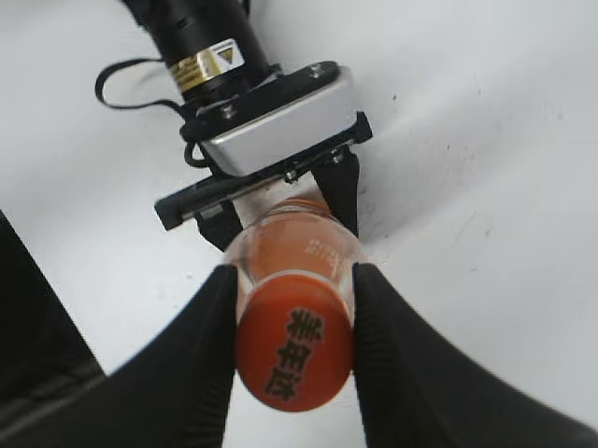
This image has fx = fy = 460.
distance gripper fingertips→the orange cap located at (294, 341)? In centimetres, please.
2.0 centimetres away.
